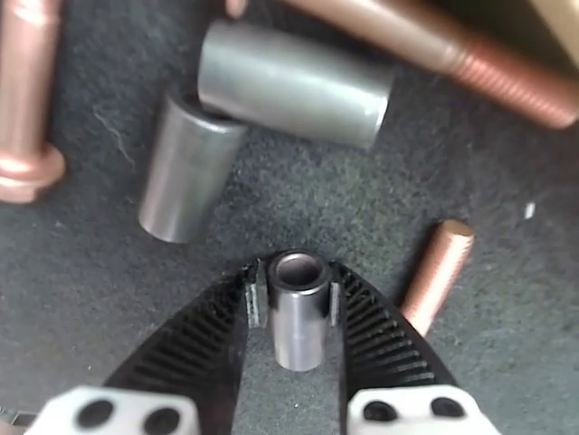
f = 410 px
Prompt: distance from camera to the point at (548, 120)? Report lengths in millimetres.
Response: 90 mm, roughly.

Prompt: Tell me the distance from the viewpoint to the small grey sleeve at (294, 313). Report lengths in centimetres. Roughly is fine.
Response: The depth is 12 cm.

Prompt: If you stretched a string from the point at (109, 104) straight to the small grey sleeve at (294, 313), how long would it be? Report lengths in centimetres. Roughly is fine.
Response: Straight line: 8 cm.

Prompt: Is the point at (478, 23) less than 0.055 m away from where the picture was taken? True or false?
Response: false

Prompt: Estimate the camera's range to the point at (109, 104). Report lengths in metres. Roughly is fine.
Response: The camera is 0.11 m from the point at (109, 104).

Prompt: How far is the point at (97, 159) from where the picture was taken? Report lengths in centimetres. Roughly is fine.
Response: About 12 cm.

